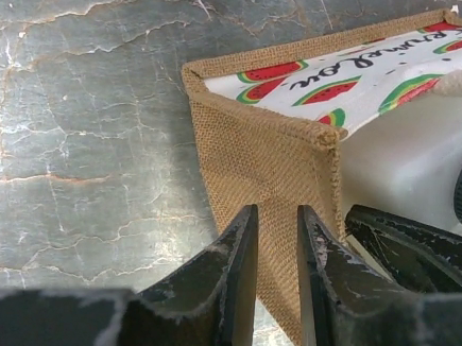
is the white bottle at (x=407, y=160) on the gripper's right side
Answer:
yes
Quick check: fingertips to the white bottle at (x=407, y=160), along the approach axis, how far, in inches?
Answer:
0.4 in
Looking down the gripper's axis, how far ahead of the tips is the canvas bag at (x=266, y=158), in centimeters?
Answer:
3.4 cm
